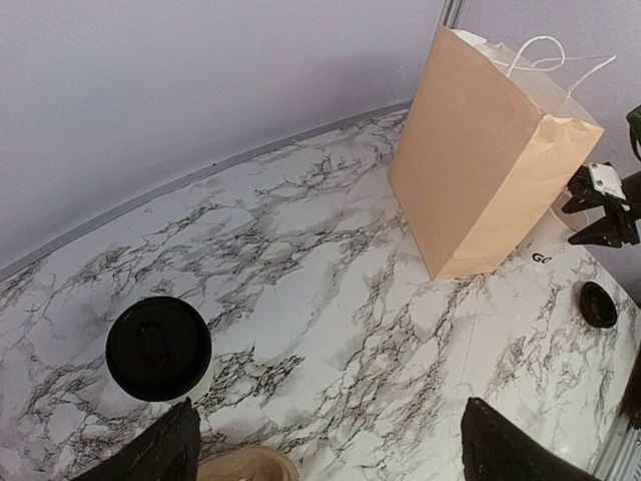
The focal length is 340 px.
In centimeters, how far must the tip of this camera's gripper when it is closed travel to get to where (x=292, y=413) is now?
26.1

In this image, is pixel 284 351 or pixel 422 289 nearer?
pixel 284 351

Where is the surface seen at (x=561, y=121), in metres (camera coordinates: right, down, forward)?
(0.213, -0.114, 0.242)

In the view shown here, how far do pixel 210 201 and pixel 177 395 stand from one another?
0.318 metres

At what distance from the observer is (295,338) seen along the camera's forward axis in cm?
37.4

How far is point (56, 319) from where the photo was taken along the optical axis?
0.331 meters

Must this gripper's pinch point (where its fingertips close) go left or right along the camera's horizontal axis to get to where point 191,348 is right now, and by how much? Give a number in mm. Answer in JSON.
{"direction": "left", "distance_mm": 103}

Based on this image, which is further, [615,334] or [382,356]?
[615,334]

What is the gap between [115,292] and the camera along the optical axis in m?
0.370

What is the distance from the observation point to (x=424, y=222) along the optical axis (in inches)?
18.01

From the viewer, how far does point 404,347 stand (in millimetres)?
383

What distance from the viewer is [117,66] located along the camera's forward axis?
32.2 centimetres

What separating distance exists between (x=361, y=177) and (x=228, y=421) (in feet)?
1.358

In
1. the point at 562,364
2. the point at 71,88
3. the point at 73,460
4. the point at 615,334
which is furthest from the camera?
the point at 615,334

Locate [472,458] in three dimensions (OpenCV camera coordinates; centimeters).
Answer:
(4.3, 6.3, 8.1)

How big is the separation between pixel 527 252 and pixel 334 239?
1.028 feet

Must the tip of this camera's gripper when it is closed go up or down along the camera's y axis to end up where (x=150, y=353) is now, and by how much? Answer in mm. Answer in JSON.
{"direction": "down", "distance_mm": 26}

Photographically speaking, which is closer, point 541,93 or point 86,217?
point 541,93

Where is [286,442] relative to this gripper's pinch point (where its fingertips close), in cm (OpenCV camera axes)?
(-4.1, 14.4, 20.9)

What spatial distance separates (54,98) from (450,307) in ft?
1.876

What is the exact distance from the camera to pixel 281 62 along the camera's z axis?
1.580 feet

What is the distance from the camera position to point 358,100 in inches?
26.15

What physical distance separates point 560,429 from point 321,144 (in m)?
0.593

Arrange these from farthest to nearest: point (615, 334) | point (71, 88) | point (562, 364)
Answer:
point (615, 334)
point (562, 364)
point (71, 88)

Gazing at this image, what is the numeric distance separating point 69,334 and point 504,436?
44.8cm

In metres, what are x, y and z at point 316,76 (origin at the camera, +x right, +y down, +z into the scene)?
(-0.017, -0.302, 0.548)

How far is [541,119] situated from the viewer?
24.0cm
